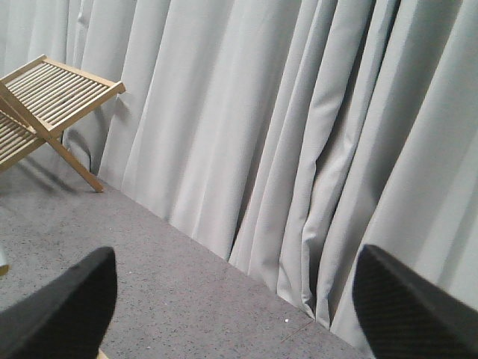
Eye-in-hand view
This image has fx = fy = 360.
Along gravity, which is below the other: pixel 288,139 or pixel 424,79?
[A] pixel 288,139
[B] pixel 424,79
[A] pixel 288,139
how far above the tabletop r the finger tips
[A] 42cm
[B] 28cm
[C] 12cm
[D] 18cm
[B] 28cm
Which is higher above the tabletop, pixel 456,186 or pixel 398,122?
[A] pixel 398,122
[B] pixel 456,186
[A] pixel 398,122
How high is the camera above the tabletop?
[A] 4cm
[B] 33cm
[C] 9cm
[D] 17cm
[B] 33cm
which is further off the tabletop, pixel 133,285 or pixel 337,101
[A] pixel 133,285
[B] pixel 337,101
[B] pixel 337,101
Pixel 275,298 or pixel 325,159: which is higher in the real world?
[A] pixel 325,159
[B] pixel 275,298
[A] pixel 325,159
